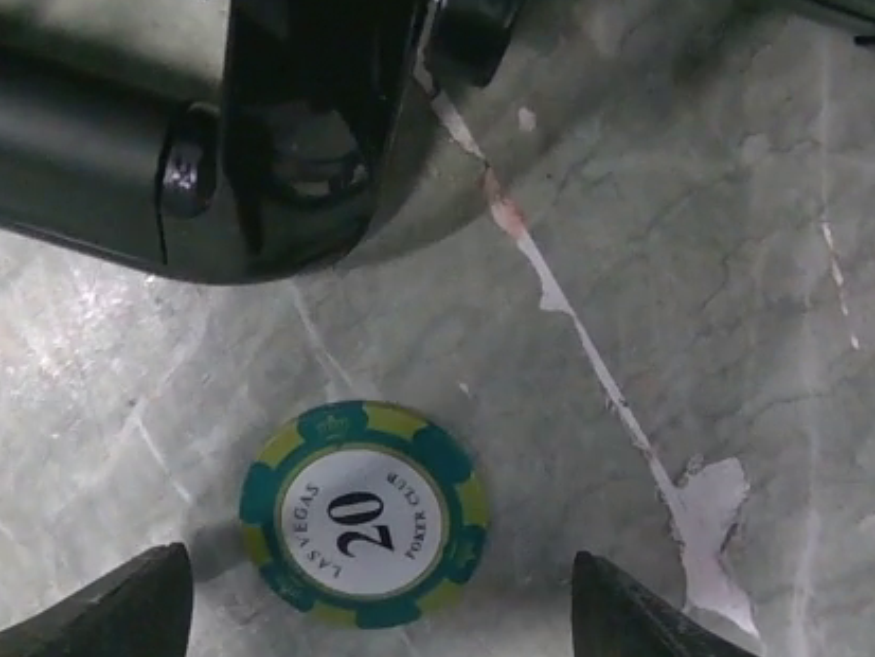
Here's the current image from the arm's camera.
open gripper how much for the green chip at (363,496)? Around 40 millimeters across.
